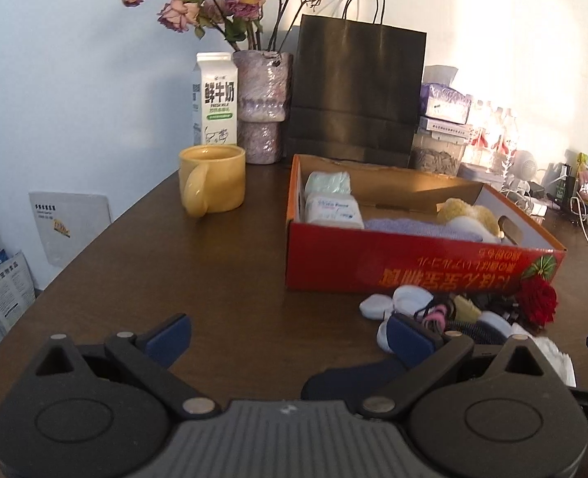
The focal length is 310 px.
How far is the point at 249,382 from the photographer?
192 mm

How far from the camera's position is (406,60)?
49.2 centimetres

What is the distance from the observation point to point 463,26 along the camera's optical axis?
516 millimetres

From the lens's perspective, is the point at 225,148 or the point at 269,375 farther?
the point at 225,148

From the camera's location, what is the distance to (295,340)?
0.23m

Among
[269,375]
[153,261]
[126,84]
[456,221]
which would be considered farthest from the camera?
[126,84]

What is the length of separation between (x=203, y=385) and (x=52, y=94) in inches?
39.14

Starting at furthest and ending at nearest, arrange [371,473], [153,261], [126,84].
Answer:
[126,84], [153,261], [371,473]

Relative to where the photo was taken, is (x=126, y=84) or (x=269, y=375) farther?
(x=126, y=84)

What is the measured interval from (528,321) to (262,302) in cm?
27.6

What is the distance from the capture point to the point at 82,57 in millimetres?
602

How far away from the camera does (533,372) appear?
0.211ft

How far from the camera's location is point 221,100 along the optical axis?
516 mm

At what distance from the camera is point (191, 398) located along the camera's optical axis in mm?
60

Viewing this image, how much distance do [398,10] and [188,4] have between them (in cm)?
45.4

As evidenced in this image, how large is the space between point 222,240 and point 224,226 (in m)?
0.03

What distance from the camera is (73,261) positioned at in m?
0.28

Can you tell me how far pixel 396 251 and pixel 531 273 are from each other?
0.583 ft

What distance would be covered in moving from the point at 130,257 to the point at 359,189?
1.093 feet

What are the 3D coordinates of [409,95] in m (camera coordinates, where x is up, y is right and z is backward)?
(0.279, 0.225, -0.522)

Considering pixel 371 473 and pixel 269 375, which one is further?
pixel 269 375

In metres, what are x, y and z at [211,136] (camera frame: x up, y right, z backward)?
(0.191, -0.153, -0.539)

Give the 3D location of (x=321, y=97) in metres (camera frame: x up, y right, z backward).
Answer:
(0.276, 0.054, -0.554)
